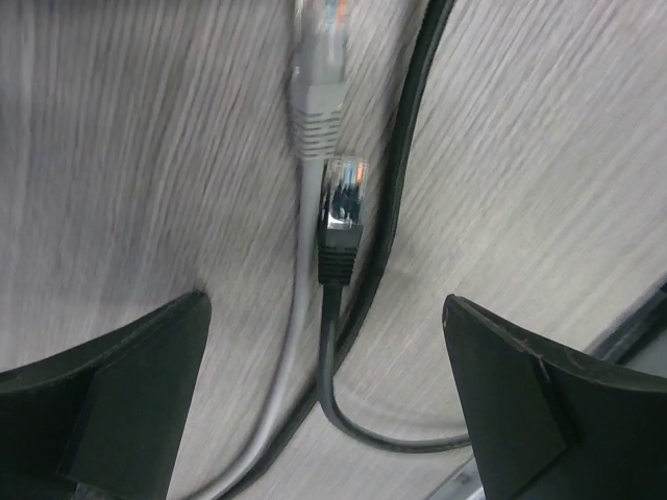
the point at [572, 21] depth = 11.9 centimetres.
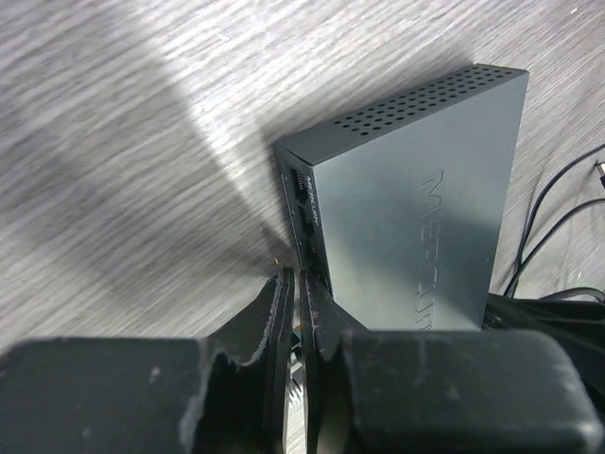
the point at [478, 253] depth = 17.9 centimetres.
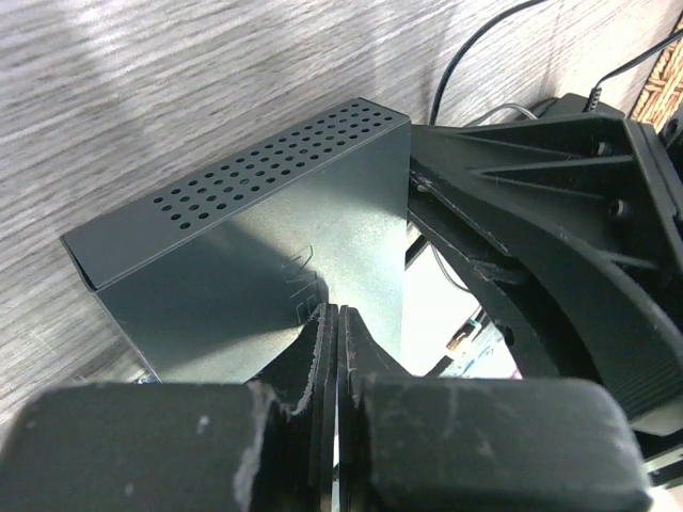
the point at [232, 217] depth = 10.1 centimetres.
